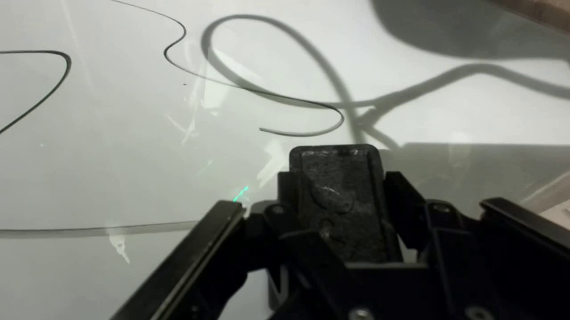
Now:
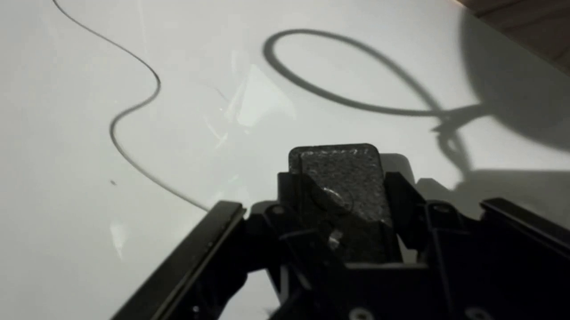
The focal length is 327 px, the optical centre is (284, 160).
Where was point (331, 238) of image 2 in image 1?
moved
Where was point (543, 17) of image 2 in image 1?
out of view
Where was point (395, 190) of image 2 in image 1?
on the gripper
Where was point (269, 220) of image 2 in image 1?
on the gripper
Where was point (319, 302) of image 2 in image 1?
on the gripper
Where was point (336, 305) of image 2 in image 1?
on the gripper
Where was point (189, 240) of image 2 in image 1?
on the gripper
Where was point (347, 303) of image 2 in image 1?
on the gripper
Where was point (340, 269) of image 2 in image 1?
on the gripper
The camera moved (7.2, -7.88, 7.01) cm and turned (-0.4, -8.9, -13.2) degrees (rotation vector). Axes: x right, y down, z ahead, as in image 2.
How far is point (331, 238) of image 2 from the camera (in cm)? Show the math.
Same point in image 1: it moved, so can't triangulate
Estimated depth ≈ 14.9 cm
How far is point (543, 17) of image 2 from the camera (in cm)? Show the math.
Same point in image 1: out of view, so can't triangulate
Estimated depth ≈ 45.6 cm
